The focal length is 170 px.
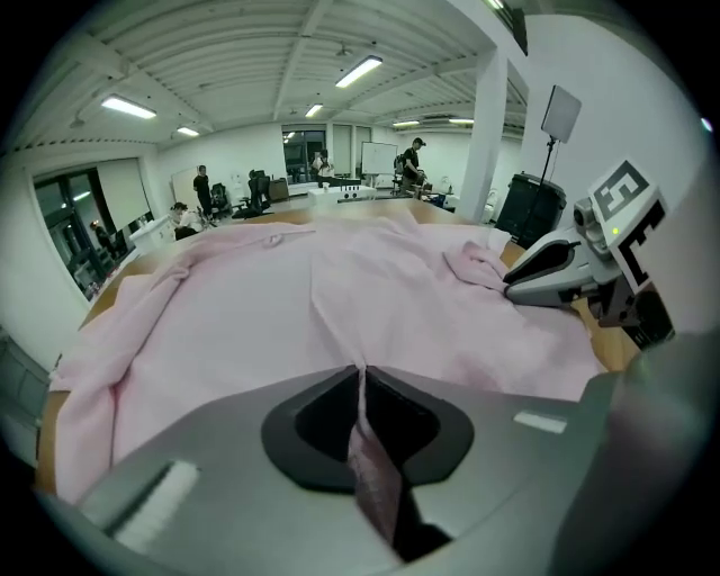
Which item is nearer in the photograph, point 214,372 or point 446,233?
point 214,372

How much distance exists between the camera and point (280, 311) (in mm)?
152

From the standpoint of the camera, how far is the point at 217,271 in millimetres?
205

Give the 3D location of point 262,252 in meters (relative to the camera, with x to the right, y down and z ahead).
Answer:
(-0.151, -0.051, 0.247)

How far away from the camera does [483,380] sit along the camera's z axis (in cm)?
11.1

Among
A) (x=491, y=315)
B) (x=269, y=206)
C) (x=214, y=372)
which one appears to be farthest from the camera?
(x=269, y=206)

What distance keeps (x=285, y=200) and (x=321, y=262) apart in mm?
6033

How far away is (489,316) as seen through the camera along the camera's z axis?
0.146 metres

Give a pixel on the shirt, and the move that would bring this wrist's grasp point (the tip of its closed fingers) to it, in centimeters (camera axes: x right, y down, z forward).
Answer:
(226,325), offset (-13.2, -1.5, 2.6)

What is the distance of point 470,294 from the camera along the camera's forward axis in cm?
17.2

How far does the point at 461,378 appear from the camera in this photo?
0.387ft

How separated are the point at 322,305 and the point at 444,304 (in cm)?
12.0

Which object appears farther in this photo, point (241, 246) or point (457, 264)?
point (241, 246)

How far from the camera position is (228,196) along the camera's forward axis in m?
4.327

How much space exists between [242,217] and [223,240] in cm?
345.2

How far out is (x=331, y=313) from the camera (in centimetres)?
15.1

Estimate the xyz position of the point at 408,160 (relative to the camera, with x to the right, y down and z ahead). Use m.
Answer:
(1.030, -2.510, 2.895)

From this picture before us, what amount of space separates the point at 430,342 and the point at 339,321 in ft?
0.265
